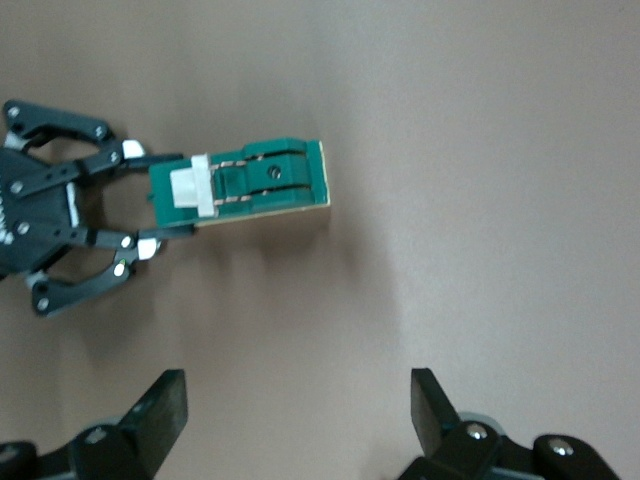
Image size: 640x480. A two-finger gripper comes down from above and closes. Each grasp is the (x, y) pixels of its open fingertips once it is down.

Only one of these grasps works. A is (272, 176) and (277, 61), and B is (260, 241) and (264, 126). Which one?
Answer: B

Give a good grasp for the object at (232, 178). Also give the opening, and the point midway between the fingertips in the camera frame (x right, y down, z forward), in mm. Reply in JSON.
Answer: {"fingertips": [[251, 137], [263, 230]], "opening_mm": 65, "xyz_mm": [-45, -40, 271]}

